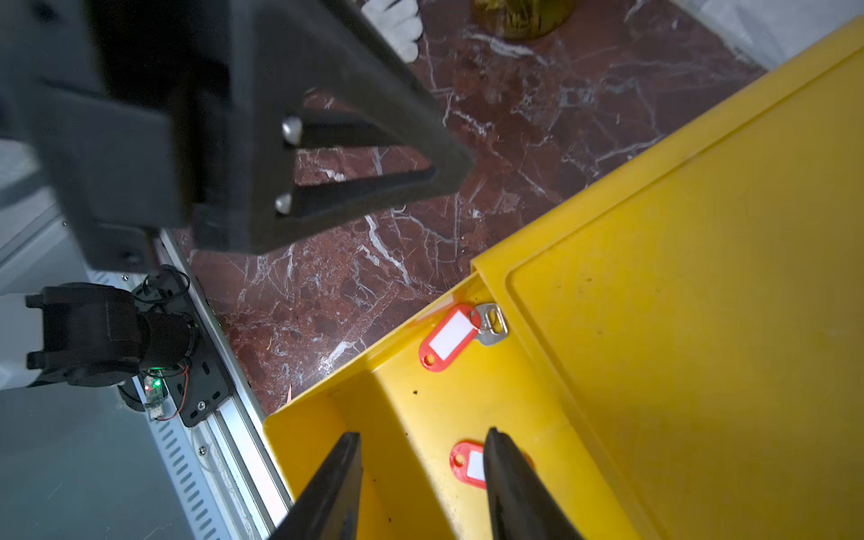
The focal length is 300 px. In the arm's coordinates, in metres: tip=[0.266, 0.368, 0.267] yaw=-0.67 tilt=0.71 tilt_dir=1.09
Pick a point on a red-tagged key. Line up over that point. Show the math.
Red-tagged key: pixel (451, 336)
Where the gripper would land: (449, 395)
Offset right in the image ≈ 0.002 m
Offset up in the image ≈ 0.035 m
Image right, in the arm's axes = (cos(yaw), sin(yaw)) = (cos(-0.67), sin(-0.67)) = (0.784, -0.621)
Image up, in the arm's axes = (-sin(yaw), cos(yaw)) = (0.621, 0.784)
Move = offset right · image right + offset up · image up = 0.002 · (0.784, -0.621) + 0.035 · (0.621, 0.784) = (0.023, 0.026) m
Target = tip + move = (0.266, 0.368) + (0.023, 0.026) = (0.289, 0.394) m
Distance to move = √(0.023² + 0.026²) = 0.035 m
Lined up before the move (within 0.02 m)? 0.035 ≥ 0.02, so no
